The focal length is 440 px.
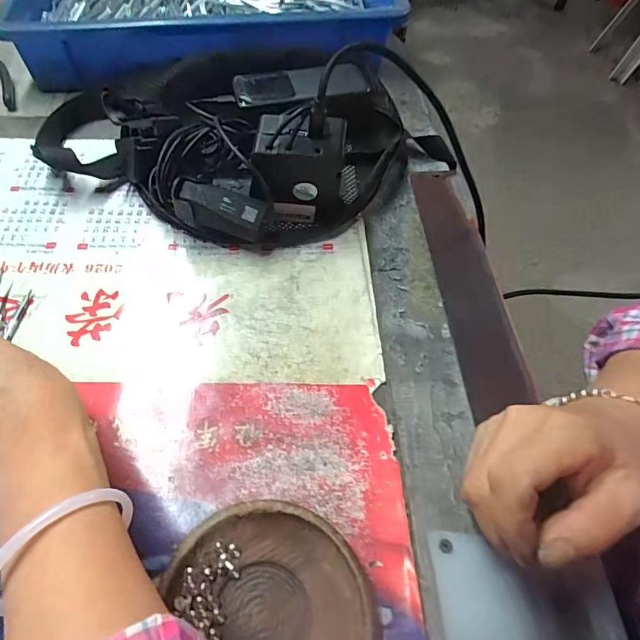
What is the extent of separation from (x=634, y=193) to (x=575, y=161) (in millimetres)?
212

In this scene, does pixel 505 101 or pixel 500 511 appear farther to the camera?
pixel 505 101

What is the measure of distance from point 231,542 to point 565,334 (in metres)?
1.01

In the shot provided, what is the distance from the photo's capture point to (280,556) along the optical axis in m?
0.25

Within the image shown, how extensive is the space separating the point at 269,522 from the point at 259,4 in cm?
60.5

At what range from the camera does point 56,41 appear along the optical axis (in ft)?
1.33

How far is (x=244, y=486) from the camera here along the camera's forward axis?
0.28m

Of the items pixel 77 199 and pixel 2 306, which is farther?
pixel 77 199

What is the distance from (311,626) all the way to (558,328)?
996 millimetres

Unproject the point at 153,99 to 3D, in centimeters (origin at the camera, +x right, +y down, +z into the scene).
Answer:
(-15.2, -19.7, 37.4)

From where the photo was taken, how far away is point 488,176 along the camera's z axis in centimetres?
157.7

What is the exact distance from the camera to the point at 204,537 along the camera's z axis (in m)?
0.24

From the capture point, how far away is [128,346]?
31.5cm

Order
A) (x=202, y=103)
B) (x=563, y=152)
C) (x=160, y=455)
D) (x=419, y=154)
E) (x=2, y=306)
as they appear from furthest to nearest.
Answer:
(x=563, y=152), (x=419, y=154), (x=202, y=103), (x=2, y=306), (x=160, y=455)

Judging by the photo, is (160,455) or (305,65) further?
(305,65)

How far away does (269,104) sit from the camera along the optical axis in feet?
1.35

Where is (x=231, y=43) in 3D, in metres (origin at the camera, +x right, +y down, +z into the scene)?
(-0.094, -0.279, 0.435)

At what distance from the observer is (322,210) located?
386mm

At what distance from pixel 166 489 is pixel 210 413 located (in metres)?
0.06

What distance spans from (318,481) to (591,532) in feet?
0.46

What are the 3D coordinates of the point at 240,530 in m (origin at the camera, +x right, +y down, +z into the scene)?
(-0.049, 0.125, 0.252)

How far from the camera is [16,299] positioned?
0.32 meters

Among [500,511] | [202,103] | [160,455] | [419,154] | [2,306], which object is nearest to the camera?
[500,511]
